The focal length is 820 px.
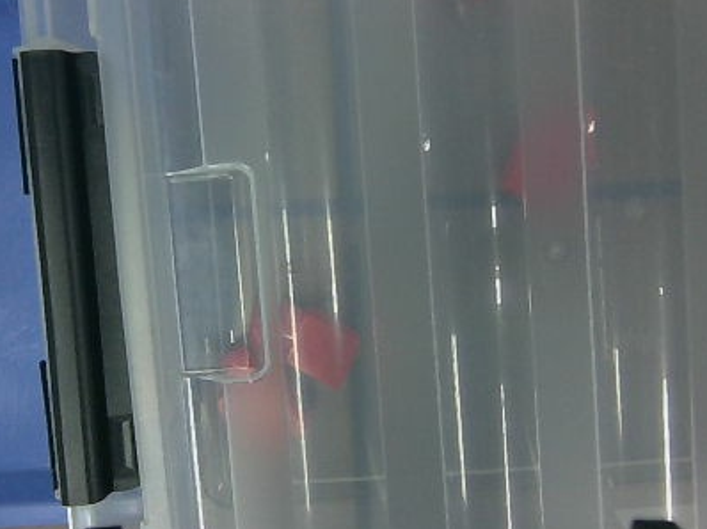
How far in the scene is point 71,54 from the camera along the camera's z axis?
0.226 meters

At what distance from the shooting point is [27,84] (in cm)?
21.9

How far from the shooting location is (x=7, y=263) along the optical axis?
46.4 centimetres

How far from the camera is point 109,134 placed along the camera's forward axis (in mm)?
233

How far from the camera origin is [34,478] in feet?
1.570

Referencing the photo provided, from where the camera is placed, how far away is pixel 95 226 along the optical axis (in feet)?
0.759

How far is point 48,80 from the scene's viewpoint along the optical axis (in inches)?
8.60
